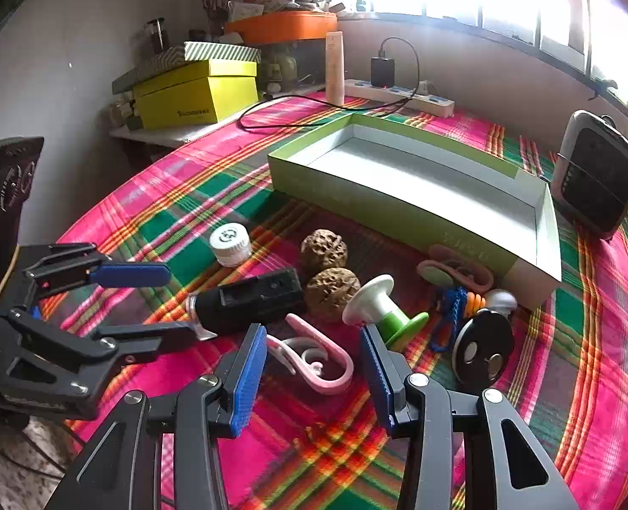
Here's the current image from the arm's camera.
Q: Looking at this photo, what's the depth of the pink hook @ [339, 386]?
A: 4.2 in.
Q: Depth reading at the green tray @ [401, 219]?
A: 6.5 in.
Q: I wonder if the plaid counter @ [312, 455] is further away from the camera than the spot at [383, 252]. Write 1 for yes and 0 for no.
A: 0
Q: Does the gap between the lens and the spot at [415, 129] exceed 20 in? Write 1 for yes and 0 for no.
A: 0
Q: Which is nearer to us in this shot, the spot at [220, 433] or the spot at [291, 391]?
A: The spot at [220, 433].
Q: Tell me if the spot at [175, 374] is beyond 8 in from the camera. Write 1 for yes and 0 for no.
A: 0
